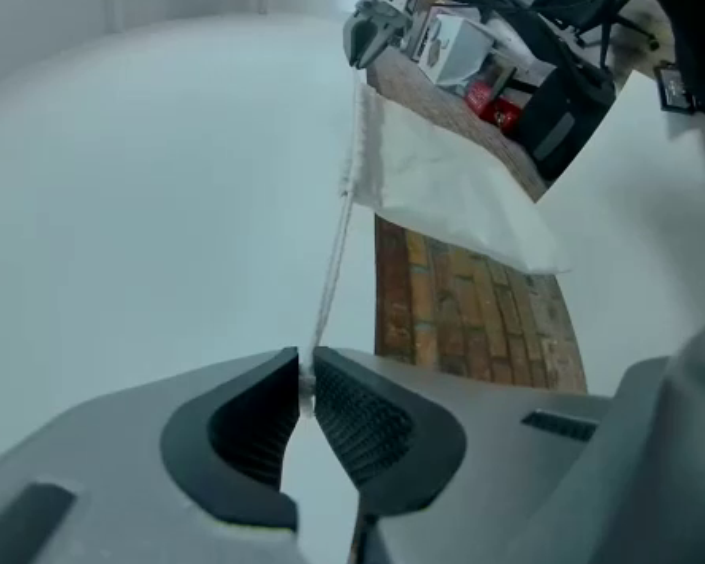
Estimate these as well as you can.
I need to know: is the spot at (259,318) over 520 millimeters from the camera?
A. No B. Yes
A
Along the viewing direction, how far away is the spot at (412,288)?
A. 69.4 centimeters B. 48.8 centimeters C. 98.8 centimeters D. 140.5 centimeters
B
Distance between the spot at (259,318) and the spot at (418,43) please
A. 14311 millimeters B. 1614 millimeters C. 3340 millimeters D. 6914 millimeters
C
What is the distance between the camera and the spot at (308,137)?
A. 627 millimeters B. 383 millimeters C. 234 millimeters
B
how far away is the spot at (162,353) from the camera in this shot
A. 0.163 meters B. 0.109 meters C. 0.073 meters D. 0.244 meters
A
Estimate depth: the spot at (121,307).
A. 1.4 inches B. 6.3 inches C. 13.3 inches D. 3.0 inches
B
